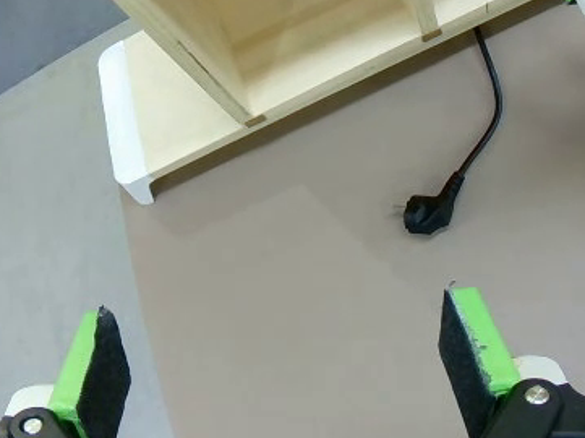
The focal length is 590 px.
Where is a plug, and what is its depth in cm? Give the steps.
Pixel: (427, 213)
Edge pixels: (404, 225), (458, 195)
Span in pixels = √((458 − 404)² + (225 − 195)²) = 62 px
Real span ≈ 5.7 cm
Distance = focal length × real span / span in pixels = 590 × 5.7 / 62 = 54.2 cm
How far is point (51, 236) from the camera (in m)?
1.745
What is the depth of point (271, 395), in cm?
53.0
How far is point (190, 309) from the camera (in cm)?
59.1
